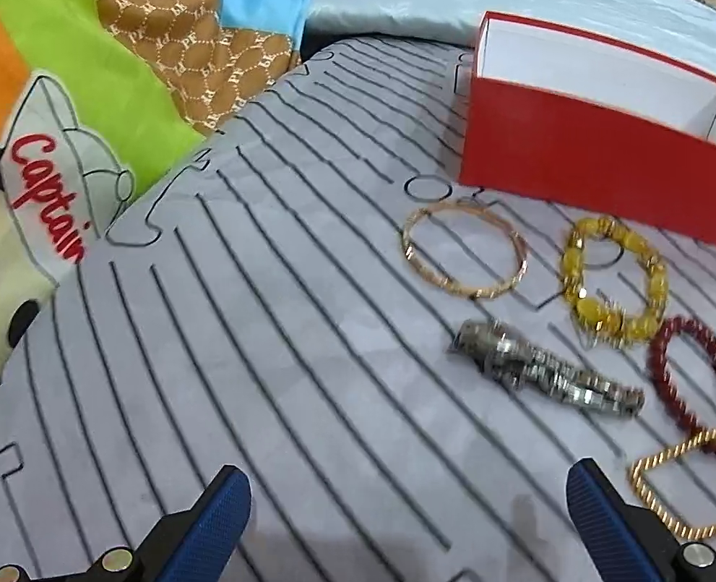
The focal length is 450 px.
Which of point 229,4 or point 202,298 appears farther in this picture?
point 229,4

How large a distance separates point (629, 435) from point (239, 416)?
0.149 meters

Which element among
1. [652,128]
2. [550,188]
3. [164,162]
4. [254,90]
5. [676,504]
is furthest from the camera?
[254,90]

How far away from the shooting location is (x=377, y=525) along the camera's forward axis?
0.419 ft

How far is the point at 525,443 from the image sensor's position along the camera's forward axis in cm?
14.3

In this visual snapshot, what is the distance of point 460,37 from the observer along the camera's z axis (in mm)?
384

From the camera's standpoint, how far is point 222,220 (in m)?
0.221

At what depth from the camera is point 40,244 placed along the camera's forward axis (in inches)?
7.58

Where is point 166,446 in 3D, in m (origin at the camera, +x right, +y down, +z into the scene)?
(-0.072, 0.055, 0.147)

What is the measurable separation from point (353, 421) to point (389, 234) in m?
0.096

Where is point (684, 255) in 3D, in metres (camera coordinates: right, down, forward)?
(0.181, -0.026, 0.200)

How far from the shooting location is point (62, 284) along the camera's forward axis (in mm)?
196

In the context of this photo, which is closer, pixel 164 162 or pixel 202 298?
pixel 202 298

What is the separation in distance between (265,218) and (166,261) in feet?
0.178

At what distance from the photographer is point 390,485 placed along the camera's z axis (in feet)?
0.447

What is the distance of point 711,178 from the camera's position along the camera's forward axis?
0.578 ft

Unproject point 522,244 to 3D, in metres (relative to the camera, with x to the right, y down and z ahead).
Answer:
(0.079, -0.024, 0.206)

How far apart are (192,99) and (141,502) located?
1.168 feet

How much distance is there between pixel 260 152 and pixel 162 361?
149 mm

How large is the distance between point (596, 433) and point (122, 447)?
180 millimetres

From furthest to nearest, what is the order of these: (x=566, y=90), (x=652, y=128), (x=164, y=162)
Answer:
(x=566, y=90) → (x=164, y=162) → (x=652, y=128)

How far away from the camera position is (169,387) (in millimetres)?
162

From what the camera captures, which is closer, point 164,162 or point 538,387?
point 538,387
